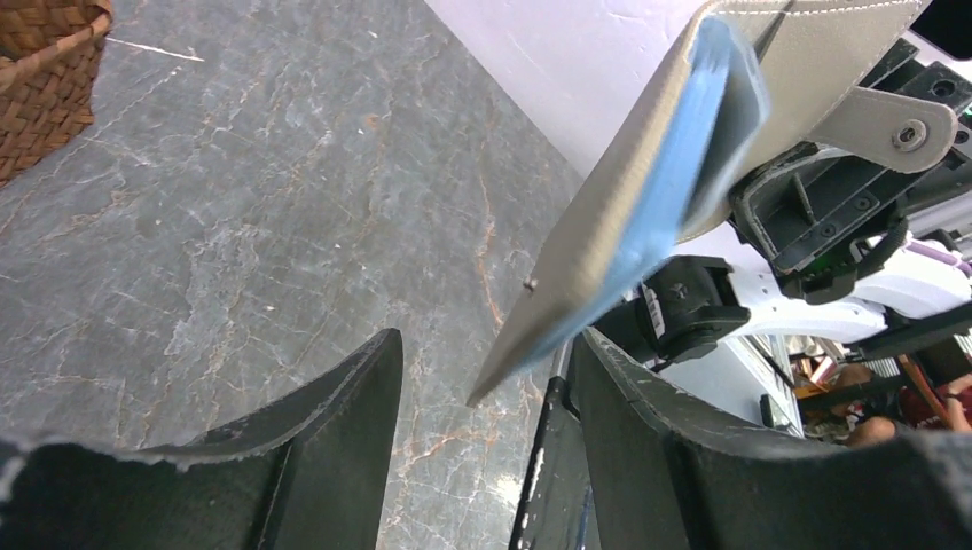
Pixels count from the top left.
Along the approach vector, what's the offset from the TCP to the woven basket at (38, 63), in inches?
4.2 inches.

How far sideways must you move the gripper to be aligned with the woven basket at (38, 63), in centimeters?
Left 17.6 centimeters.

